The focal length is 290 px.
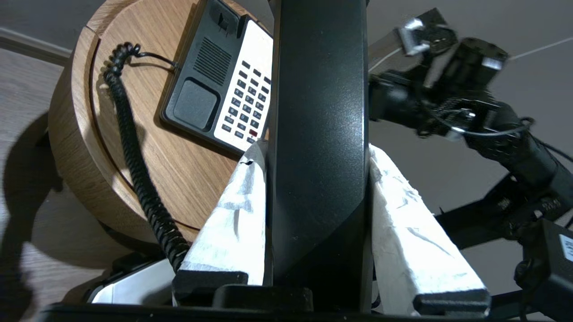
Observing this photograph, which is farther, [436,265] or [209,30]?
[209,30]

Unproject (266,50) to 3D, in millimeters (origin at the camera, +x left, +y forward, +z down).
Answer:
(36, 481, -189)

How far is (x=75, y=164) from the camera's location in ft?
1.088

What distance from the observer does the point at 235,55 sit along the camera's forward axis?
42.5 cm

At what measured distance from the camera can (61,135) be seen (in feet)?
1.091

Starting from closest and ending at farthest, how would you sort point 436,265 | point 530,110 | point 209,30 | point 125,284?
point 436,265 → point 209,30 → point 125,284 → point 530,110

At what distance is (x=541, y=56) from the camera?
30.83 inches

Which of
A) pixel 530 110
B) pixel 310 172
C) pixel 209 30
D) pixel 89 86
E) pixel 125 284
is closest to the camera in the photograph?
pixel 310 172

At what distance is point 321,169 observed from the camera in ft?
0.306

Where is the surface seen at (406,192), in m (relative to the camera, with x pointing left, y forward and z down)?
(-0.033, 0.082, 0.008)

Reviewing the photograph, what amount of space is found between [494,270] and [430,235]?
36.20 inches

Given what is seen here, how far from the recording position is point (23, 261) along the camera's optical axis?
699 mm

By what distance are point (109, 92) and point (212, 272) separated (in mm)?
334

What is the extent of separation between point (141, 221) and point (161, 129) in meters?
0.112

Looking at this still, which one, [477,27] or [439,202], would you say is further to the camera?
[439,202]

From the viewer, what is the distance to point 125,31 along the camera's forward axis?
0.353 meters

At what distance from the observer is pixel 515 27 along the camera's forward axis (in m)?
0.730

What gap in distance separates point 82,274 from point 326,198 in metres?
0.935

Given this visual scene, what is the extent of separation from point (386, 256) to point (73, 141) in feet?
1.165

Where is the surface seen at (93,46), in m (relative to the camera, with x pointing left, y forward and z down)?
(0.219, 0.324, -0.133)

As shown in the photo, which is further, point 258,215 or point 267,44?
point 267,44

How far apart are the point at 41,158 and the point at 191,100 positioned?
63.4 cm

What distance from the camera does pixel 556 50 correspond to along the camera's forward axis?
76.4 centimetres
